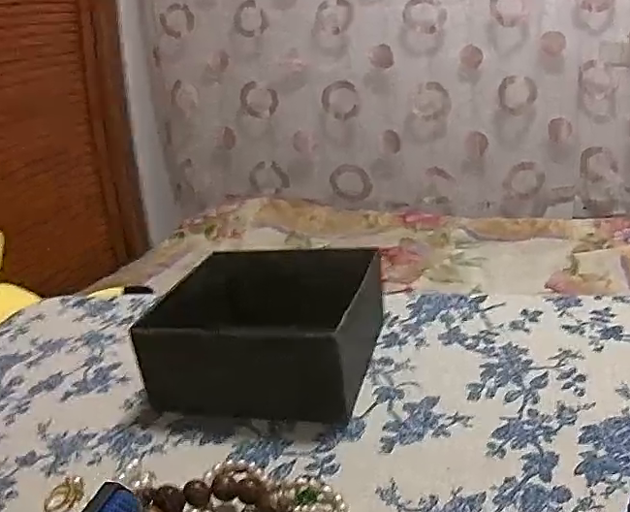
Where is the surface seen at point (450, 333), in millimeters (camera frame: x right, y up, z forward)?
(93, -53, 403)

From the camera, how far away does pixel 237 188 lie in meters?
2.446

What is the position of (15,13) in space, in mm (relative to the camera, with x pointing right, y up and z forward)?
(-654, 534, 1099)

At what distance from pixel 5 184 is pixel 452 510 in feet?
3.788

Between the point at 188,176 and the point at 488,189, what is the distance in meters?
1.230

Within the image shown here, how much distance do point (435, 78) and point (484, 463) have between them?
199.5cm

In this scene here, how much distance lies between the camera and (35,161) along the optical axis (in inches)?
47.57

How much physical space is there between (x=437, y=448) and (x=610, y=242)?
1162mm

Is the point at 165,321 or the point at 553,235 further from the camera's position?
the point at 553,235

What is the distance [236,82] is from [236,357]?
212.3cm

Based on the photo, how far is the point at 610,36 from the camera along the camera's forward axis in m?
1.840

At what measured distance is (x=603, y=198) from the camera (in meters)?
2.041

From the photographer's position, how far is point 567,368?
0.342 metres

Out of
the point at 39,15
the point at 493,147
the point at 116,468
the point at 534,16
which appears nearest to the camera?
the point at 116,468

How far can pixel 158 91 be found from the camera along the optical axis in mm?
2388

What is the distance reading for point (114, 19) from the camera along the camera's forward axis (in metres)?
2.177

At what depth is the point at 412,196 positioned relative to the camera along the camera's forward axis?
226.1cm

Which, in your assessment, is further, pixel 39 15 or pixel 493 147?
pixel 493 147

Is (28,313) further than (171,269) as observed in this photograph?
No

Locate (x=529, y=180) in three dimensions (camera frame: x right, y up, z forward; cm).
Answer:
(79.0, 29.2, 211.6)

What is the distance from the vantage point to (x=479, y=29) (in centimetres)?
198.8

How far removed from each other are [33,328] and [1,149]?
0.769 meters

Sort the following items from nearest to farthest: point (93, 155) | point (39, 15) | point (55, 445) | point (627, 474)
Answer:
1. point (627, 474)
2. point (55, 445)
3. point (39, 15)
4. point (93, 155)
